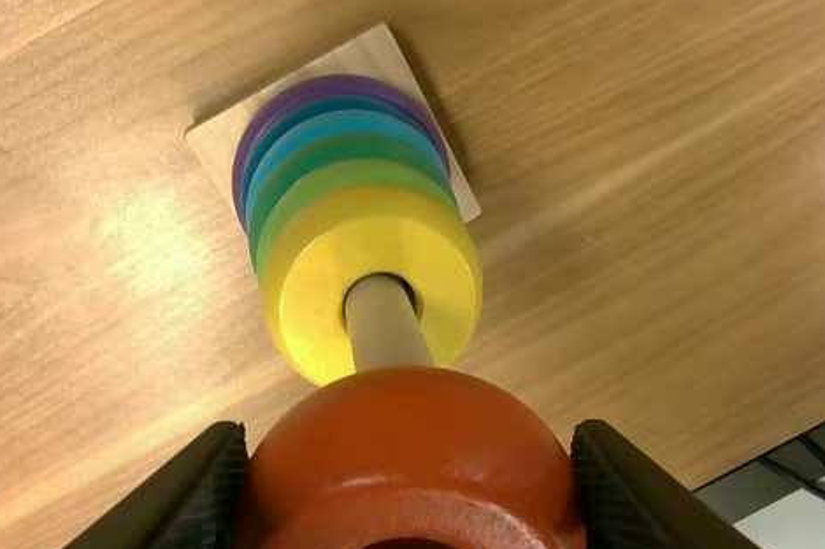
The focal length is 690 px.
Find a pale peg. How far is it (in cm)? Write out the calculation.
Position in the image: (387, 321)
Edges: (349, 331), (416, 317)
Size in pixels = sqrt((416 - 349)^2 + (331 - 317)^2) = 68 px
Actual size: about 1.3 cm
Depth = focal length * actual size / size in pixels = 690 * 1.3 / 68 = 13.2 cm
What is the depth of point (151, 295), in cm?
28.3
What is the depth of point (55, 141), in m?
0.26
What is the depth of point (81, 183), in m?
0.26
